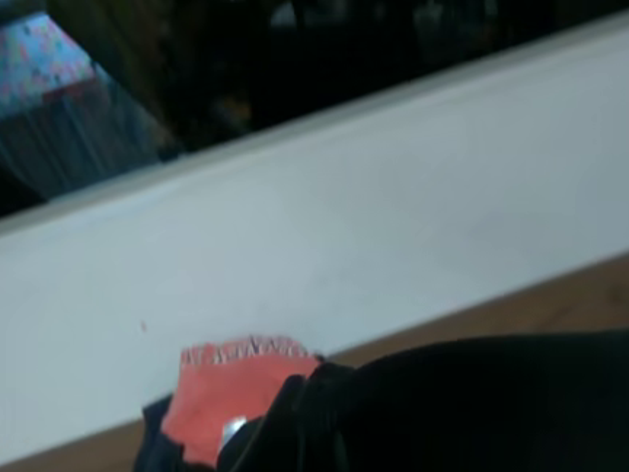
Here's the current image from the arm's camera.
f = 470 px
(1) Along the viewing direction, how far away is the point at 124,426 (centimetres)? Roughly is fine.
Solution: About 79 centimetres
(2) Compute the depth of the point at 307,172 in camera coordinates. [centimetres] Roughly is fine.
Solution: About 64 centimetres
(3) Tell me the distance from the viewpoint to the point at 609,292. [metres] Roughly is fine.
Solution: About 0.73 metres
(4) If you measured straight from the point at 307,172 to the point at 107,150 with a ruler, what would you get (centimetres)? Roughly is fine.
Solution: About 33 centimetres
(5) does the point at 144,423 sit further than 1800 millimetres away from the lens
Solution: No
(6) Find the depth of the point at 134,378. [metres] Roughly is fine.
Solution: About 0.75 metres
